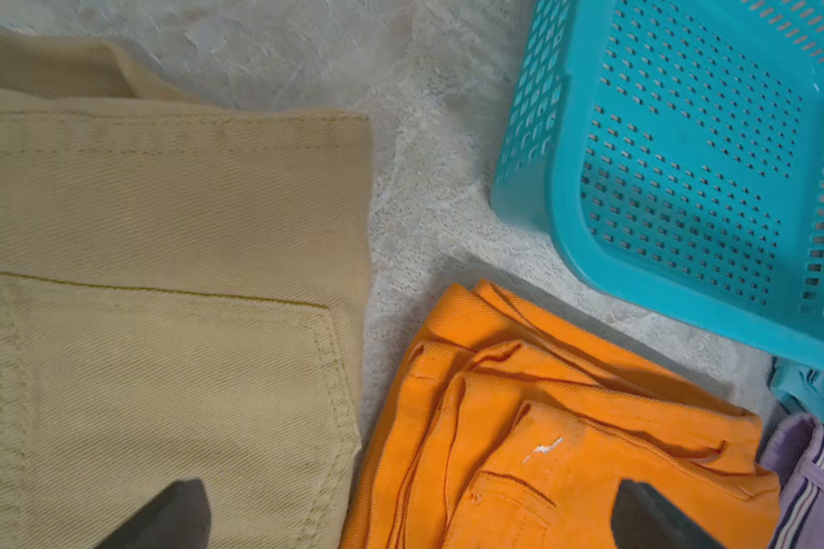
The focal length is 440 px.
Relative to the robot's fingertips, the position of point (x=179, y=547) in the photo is lower.
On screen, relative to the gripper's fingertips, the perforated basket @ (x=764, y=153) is higher.
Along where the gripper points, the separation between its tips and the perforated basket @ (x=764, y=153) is 10.2in.
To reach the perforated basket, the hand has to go right.
